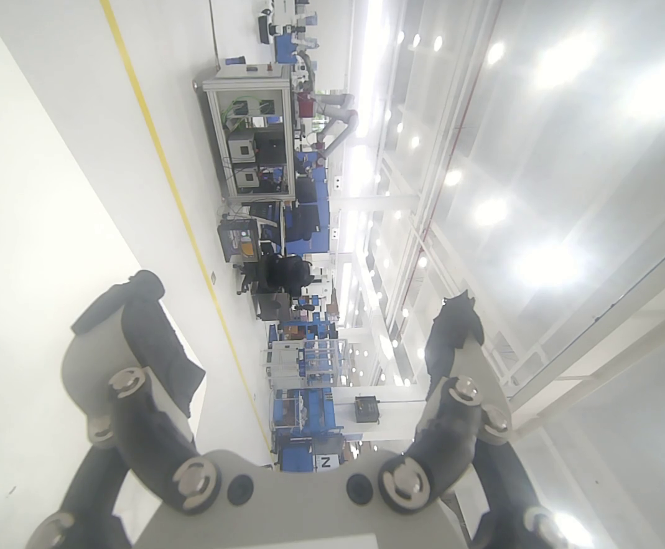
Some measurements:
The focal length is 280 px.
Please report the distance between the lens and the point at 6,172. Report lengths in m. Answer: about 0.288 m
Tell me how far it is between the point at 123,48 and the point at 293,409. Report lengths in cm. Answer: about 697.6 cm
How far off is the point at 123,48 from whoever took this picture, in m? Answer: about 1.589 m
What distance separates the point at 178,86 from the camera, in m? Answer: about 2.296 m
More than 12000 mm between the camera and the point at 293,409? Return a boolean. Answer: false
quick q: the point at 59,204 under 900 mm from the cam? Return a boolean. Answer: true
